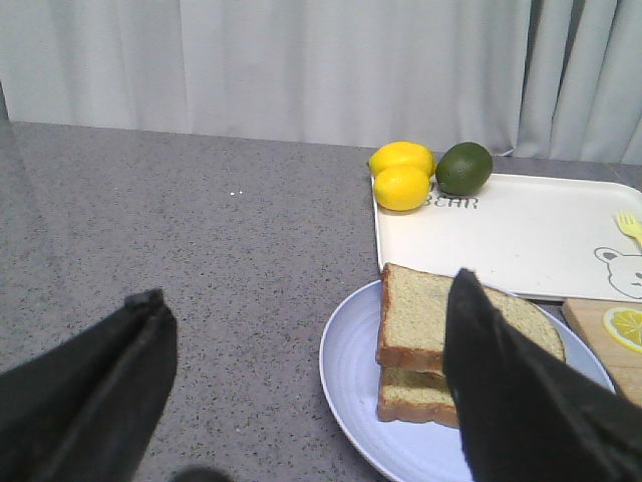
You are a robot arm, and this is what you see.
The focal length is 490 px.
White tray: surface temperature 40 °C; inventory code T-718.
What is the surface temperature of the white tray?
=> The surface temperature of the white tray is 40 °C.
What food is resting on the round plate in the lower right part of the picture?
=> Slices of bread
From this vantage point, how far off is point (524, 211) in inches? Answer in JSON.
=> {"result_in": 25.4}
Is the camera closer to point (224, 453) than to the white tray at pixel (522, 242)? Answer in JSON.
=> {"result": true}
Quick one: depth of point (326, 377) in inches? Answer in JSON.
=> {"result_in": 14.5}
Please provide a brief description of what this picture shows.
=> The picture shows a gripper's blurred dark fingers over a speckled grey surface, with slices of bread on a pale round plate and yellow and dark green fruit beside a white tray, in front of a light curtain.
Estimate the distance that separates the white tray at pixel (522, 242) and point (3, 28). I need it in inches. Answer in JSON.
=> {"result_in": 30.5}
